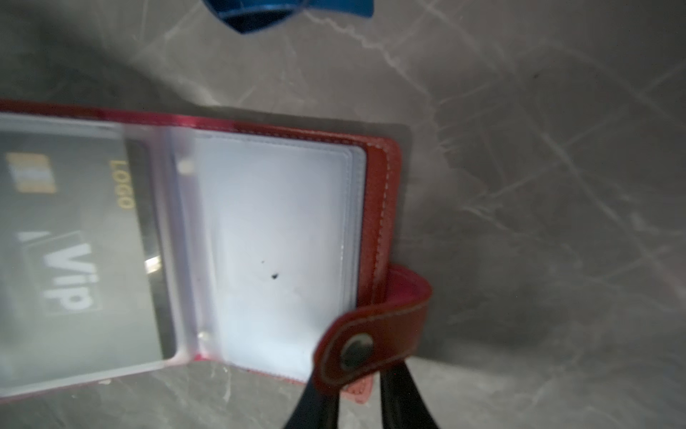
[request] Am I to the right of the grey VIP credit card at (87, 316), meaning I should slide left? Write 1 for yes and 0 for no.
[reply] 1
